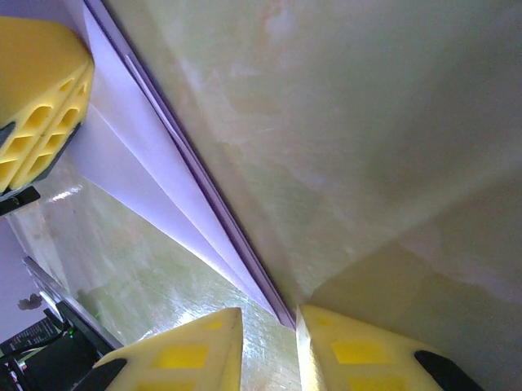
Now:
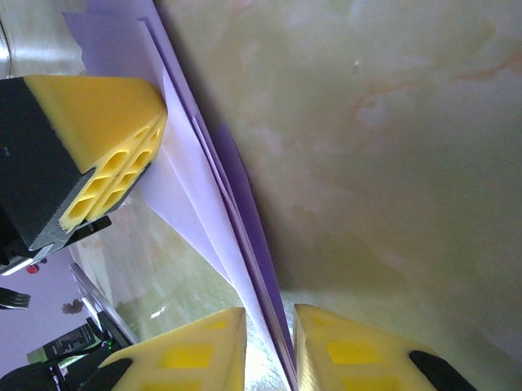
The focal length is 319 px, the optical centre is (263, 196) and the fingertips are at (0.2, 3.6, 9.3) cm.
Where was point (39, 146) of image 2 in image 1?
out of view
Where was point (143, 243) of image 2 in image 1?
[88, 217]
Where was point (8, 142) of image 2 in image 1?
out of view
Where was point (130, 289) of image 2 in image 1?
[84, 272]
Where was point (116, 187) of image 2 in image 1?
[42, 150]
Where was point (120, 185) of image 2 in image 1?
[47, 148]
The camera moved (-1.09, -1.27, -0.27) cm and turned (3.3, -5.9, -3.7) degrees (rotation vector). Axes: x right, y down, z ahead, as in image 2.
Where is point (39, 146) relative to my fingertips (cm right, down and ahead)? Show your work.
In image 1: out of view, so can't triangulate
Depth ≈ 9.8 cm
Right of the camera = (x - centre x) * depth / focal length = (39 - 263) * 9.8 / 319 = -6.9 cm
Down from the camera = (y - centre y) * depth / focal length = (146 - 196) * 9.8 / 319 = -1.5 cm
Offset = (right, down, depth) - fingertips = (-6.9, -1.5, 9.8) - (0.2, 3.6, 9.3) = (-7.1, -5.1, 0.5) cm
Between the fingers? no
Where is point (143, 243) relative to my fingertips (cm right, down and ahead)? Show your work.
In image 1: (88, 217)
Lens distortion: small
With the camera's turn undone = (88, 217) rotated by (-3.3, 5.9, 3.7) degrees = (126, 224)
Parallax in y = 224 - 243 = -19 px
Pixels from centre = 224 - 196 = 28 px
Depth = (focal length * move down - pixels from centre * move ahead) / parallax = (319 * (-1.27) - 28 * (-0.27)) / (-19) = (-405.13 - (-7.56)) / (-19) = -397.57 / (-19) = 20.9 cm
Right of the camera = (x - centre x) * depth / focal length = (143 - 263) * 20.9 / 319 = -7.9 cm
Down from the camera = (y - centre y) * depth / focal length = (243 - 196) * 20.9 / 319 = 3.1 cm
Offset = (right, down, depth) - fingertips = (-7.9, 3.1, 20.9) - (0.2, 3.6, 9.3) = (-8.1, -0.5, 11.6) cm
Between the fingers? no
